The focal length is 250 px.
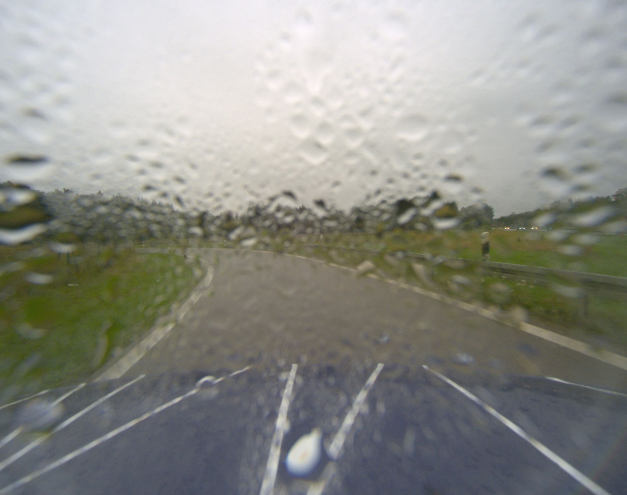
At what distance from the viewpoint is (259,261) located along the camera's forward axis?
51.2 ft

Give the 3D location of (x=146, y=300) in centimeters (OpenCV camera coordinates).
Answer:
(-453, 142, 659)

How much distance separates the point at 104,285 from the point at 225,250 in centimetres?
1794

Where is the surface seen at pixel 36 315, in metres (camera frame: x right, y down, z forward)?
(-5.98, 1.46, 5.11)

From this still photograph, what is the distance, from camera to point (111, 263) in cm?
1076

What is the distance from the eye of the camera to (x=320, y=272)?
10.2 metres

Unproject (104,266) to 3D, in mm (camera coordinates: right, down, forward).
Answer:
(-8707, 773, 9998)

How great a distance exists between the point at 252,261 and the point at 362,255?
7.19 m

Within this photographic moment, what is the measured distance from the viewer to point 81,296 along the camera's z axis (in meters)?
6.60

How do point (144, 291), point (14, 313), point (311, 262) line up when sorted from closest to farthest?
1. point (14, 313)
2. point (144, 291)
3. point (311, 262)

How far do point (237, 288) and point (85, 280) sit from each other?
15.7 ft

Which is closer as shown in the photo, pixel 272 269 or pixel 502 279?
pixel 502 279

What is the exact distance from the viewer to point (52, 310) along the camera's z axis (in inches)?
213

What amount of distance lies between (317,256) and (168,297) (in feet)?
30.7

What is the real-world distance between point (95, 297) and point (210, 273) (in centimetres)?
514

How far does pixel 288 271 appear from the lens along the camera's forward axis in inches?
427

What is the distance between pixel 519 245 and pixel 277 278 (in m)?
13.6

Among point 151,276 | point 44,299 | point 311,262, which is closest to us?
point 44,299

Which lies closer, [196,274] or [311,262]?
[196,274]

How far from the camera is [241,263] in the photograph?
14803 millimetres

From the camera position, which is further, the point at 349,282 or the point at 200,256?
the point at 200,256

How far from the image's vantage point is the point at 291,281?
876 cm

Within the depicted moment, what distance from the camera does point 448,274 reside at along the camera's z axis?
6430 mm
